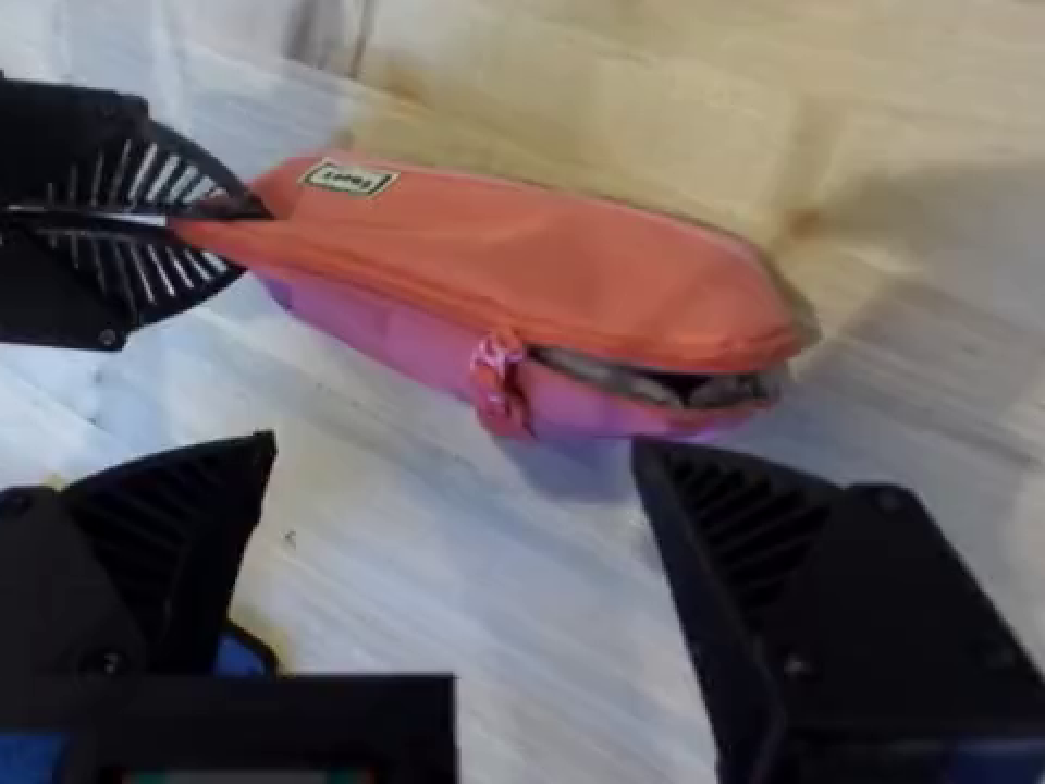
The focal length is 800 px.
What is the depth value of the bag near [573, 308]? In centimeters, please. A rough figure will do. 24cm
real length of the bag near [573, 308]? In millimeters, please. 201mm
